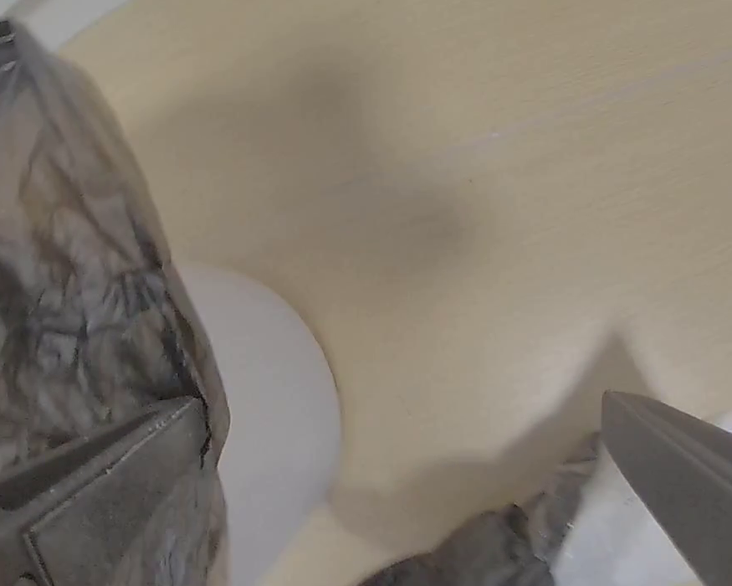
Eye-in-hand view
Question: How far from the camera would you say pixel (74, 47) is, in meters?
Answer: Around 0.346 m.

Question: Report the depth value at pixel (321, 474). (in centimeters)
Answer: Its depth is about 27.2 cm.

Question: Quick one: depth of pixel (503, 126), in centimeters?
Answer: 23.9 cm or so.

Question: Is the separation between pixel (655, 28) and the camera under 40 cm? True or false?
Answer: true

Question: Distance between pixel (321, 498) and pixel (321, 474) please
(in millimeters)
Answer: They're about 17 mm apart.

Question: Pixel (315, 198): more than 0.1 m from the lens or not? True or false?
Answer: true

